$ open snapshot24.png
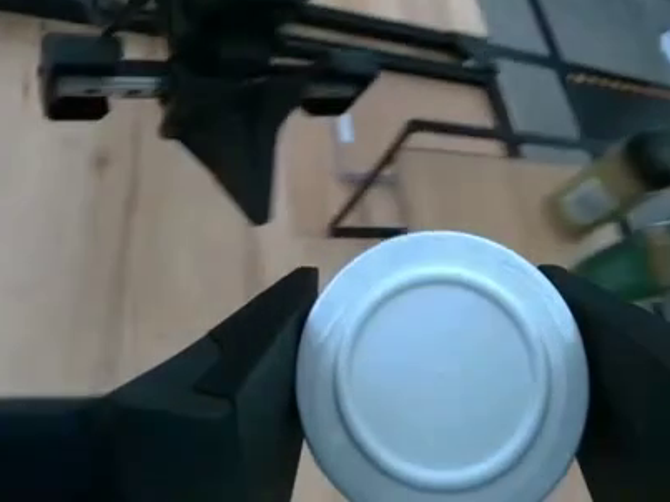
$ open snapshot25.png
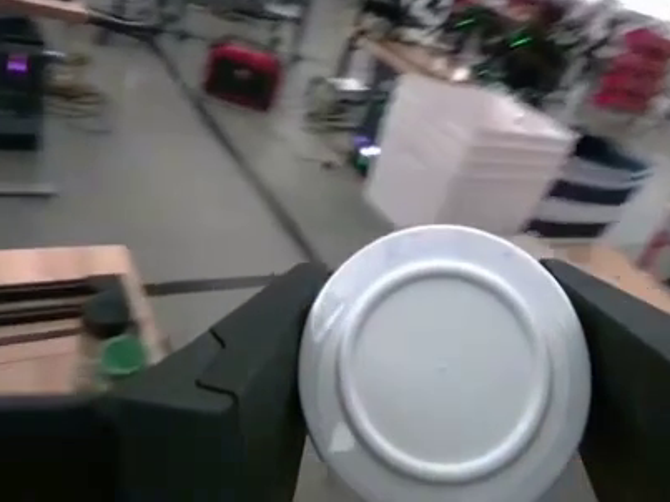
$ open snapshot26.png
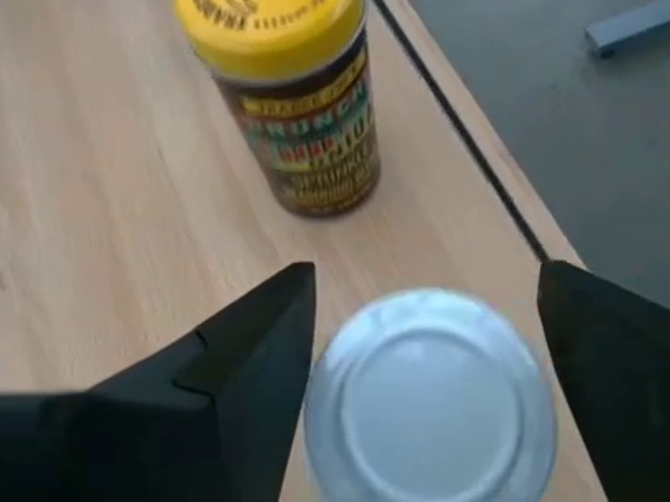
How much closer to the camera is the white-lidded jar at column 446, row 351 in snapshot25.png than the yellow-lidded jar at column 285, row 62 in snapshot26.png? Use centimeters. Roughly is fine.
5 centimeters.
